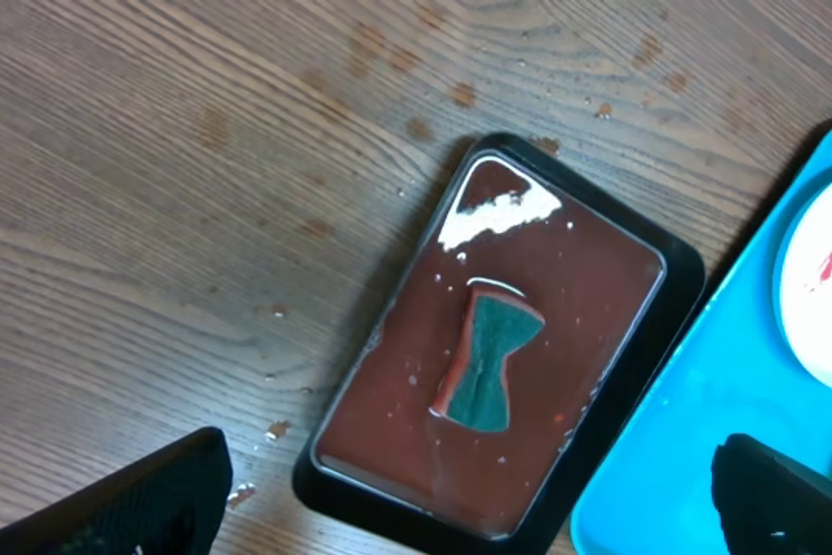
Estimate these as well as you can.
tool tip to the blue plate seen at column 734, row 386, distance please
Report lengths in m. Reply in plain English.
0.376 m in a straight line.
